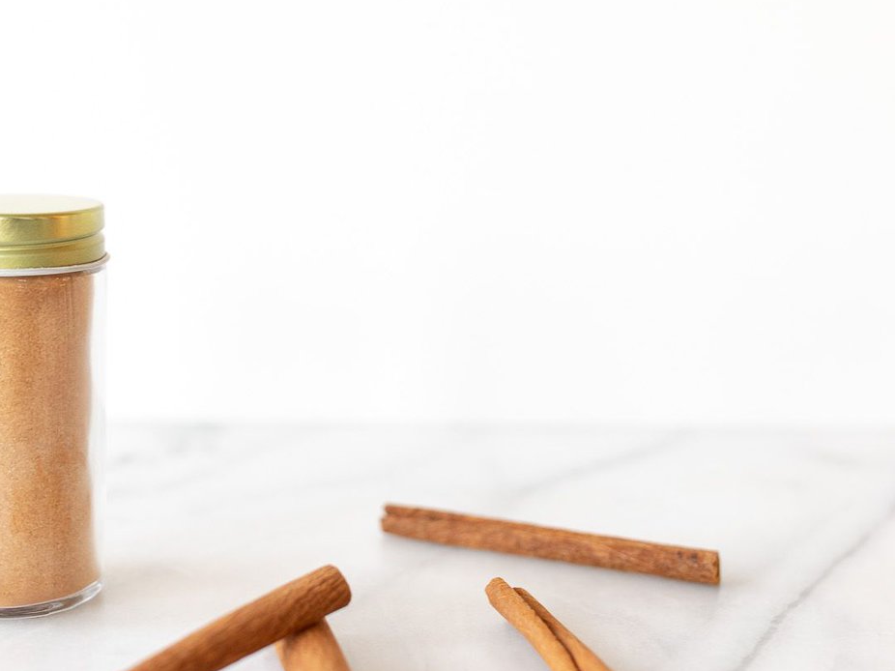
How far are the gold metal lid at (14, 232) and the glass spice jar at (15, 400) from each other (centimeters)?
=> That's roughly 4.3 centimeters.
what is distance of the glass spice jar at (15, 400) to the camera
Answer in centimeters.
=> 46.6 centimeters.
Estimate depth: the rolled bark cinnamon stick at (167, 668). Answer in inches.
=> Its depth is about 16.4 inches.
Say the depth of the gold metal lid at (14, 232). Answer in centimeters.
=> Roughly 46.1 centimeters.
